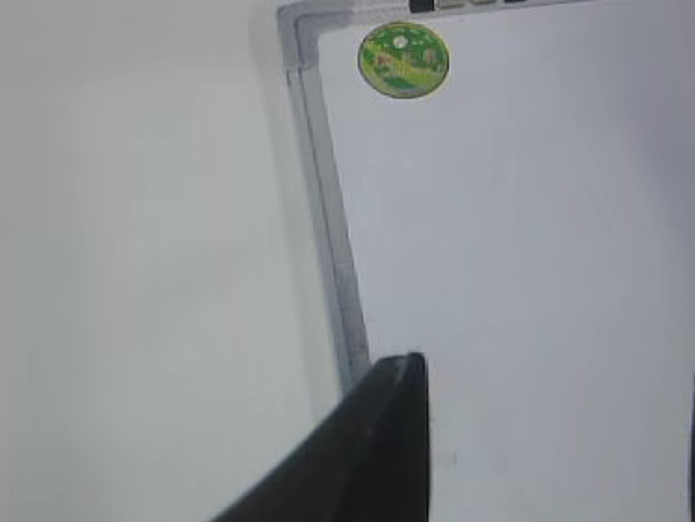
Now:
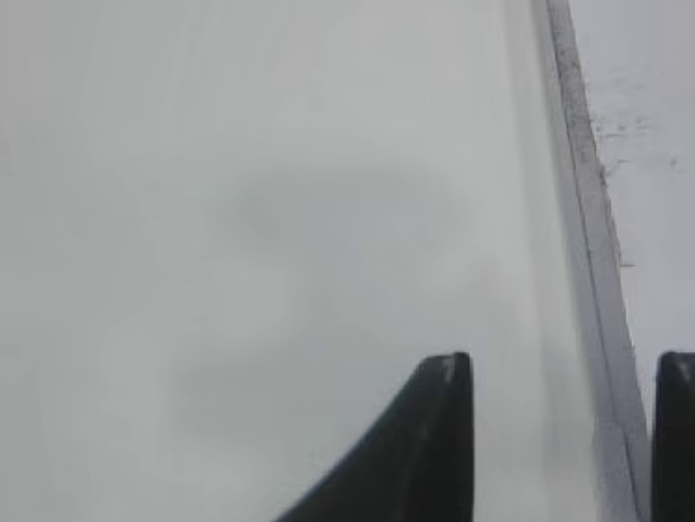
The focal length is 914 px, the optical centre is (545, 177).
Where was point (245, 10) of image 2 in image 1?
[13, 291]
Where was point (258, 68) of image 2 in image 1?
[40, 373]
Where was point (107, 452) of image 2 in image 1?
out of view
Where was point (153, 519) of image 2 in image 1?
out of view
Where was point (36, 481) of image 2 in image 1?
out of view
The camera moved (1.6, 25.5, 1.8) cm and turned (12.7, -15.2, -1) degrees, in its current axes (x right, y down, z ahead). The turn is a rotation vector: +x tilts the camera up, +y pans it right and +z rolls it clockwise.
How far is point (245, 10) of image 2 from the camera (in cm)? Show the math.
Match in image 1: (13, 291)
Lens distortion: small
Without the rotation = (13, 291) rotated by (-12.7, 15.2, 1) degrees = (280, 475)
Shift in y = 475 - 10 = 465 px
Pixels from centre = 475 - 177 = 298 px
Depth = (focal length * move down - pixels from centre * move ahead) / shift = (914 * 25.5 - 298 * 1.8) / 465 = (23307 - 536.4) / 465 = 22770.6 / 465 = 49.0 cm
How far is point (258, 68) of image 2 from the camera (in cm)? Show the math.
Match in image 1: (40, 373)
Lens distortion: small
Without the rotation = (40, 373) rotated by (-12.7, 15.2, 1) degrees = (294, 560)
Shift in y = 560 - 68 = 492 px
Pixels from centre = 560 - 177 = 383 px
Depth = (focal length * move down - pixels from centre * move ahead) / shift = (914 * 25.5 - 383 * 1.8) / 492 = (23307 - 689.4) / 492 = 22617.6 / 492 = 46.0 cm
